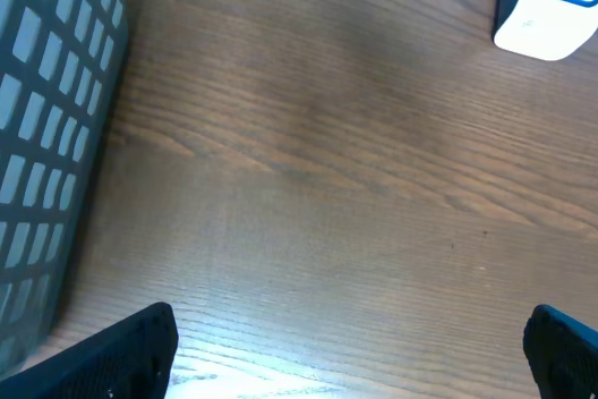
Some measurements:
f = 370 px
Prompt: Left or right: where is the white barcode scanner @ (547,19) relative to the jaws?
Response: right

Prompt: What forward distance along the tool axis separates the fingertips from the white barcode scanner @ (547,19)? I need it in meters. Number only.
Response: 0.326

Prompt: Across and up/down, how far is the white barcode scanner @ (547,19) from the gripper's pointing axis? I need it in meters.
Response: right: 0.195 and up: 0.070

